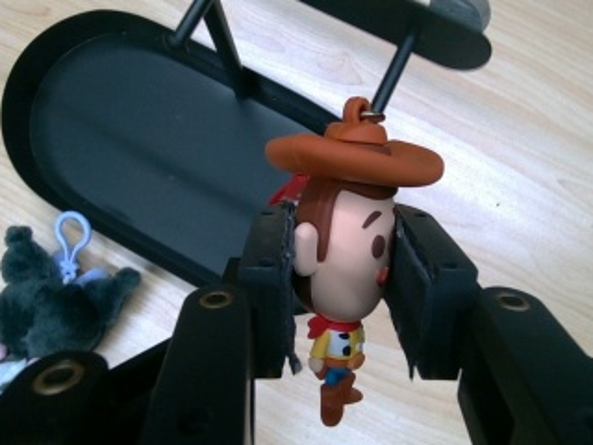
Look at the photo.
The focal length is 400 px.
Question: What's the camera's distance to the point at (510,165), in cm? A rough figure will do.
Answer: 31

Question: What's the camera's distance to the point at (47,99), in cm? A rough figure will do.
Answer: 32

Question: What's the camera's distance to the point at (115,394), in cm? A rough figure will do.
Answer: 6

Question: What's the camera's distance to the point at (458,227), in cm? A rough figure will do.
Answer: 31

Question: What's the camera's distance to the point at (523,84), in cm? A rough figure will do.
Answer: 31

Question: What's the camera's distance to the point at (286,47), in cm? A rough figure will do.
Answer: 32

